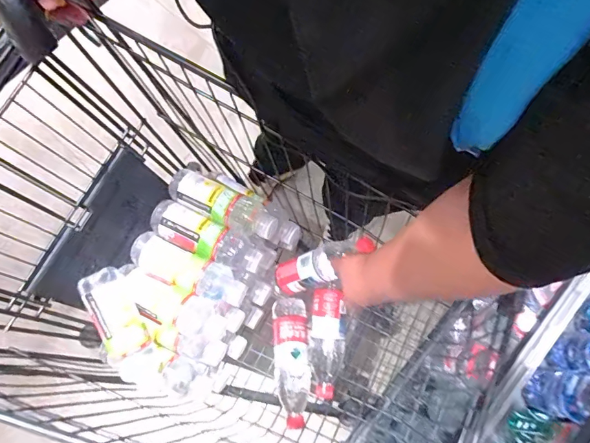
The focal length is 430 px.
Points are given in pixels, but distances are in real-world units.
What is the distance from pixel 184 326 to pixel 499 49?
61.4 cm

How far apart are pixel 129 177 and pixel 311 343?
0.439 meters

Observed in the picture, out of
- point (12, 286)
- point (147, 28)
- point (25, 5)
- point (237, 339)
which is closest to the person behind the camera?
point (25, 5)

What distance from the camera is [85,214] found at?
0.662 m

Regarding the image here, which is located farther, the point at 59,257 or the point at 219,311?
the point at 219,311

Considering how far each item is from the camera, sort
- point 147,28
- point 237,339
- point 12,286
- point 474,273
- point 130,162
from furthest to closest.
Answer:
point 147,28 > point 237,339 > point 130,162 > point 12,286 > point 474,273

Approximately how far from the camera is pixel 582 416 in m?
0.569

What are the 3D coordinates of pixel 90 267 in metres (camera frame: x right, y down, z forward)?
(-0.334, 0.075, 0.697)

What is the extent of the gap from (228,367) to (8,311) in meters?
0.374

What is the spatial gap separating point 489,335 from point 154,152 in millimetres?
716

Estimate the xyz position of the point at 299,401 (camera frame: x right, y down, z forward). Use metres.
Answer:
(0.007, 0.320, 0.756)

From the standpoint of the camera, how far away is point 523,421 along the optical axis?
663mm

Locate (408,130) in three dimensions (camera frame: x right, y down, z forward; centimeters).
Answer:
(7.0, -5.6, 26.2)

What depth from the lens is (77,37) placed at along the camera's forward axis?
1.931ft

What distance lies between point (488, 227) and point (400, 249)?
15.4cm

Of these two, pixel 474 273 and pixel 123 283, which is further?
pixel 123 283

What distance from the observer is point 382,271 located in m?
0.511

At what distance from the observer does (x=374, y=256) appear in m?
0.538

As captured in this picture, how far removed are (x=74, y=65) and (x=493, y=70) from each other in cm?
57.3

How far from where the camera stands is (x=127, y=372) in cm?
71.0

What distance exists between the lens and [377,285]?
0.522 meters

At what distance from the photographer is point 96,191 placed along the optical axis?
66.5 cm

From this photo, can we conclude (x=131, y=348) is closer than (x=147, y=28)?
Yes
